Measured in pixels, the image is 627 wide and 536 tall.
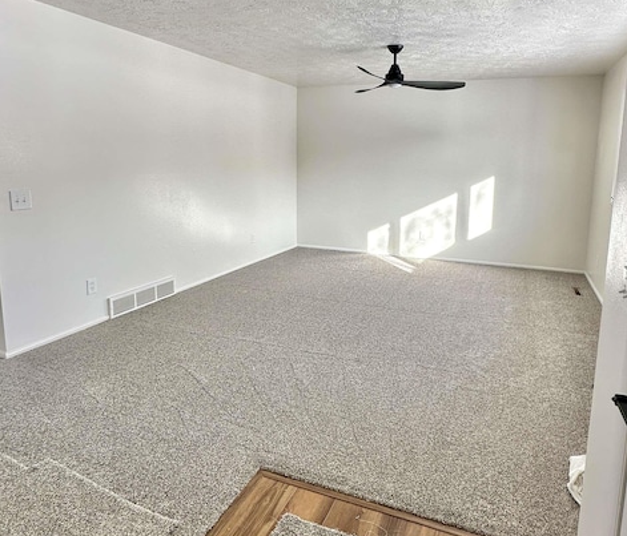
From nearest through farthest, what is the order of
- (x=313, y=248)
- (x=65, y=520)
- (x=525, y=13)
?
(x=65, y=520)
(x=525, y=13)
(x=313, y=248)

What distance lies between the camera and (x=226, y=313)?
13.6 feet

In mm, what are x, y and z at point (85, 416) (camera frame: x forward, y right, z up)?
(2531, -1185, -773)

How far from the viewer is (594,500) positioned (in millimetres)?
1363

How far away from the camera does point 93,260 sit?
12.5 ft

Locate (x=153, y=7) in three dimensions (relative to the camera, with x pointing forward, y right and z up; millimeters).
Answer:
(3093, -1086, 1787)

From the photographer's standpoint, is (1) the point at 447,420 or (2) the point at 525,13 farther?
(2) the point at 525,13

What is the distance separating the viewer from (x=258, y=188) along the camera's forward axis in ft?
19.4

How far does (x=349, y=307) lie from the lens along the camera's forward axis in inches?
168

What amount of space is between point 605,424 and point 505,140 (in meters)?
5.02

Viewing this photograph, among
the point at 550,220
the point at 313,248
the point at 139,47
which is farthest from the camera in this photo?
the point at 313,248

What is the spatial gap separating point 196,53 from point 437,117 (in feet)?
10.2

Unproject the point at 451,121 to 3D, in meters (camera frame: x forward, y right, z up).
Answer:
(5.79, 1.82, 1.92)

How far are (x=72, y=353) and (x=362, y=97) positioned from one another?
4712mm

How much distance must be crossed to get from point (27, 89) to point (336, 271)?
3502 millimetres

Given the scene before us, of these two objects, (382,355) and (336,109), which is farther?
(336,109)

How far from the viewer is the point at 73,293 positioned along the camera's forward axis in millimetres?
3676

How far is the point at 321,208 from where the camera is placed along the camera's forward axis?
6786 mm

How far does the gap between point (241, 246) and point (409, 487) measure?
13.6 feet

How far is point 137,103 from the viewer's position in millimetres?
3967

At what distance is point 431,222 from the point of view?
6.18 meters

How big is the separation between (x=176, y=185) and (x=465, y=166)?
3612mm

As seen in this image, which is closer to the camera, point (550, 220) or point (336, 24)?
point (336, 24)
